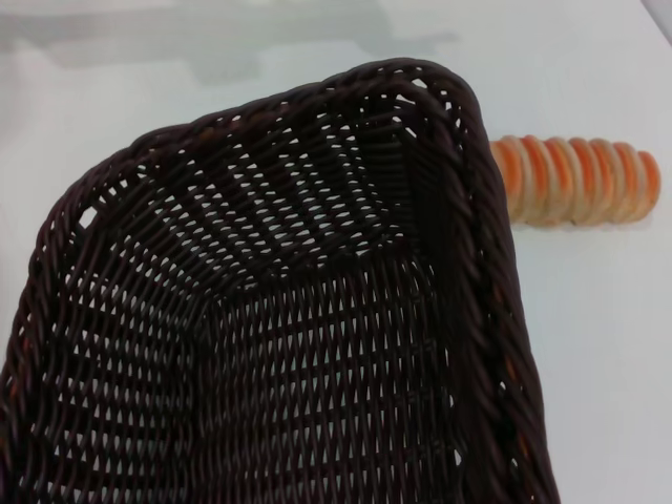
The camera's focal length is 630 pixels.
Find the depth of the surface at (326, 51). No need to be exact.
I'd say 49cm.

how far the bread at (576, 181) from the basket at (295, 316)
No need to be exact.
21cm or so.

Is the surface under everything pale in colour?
Yes, the surface is white or very pale.

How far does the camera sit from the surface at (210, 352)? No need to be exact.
The depth is 36cm.

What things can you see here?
A dark woven basket, a ridged bread-like item and a white surface.

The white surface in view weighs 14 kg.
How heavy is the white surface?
The white surface weighs 14 kg.

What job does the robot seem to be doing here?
It seems to be a tidying task, perhaps putting the bread-like item into the basket.

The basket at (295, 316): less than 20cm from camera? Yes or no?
No.

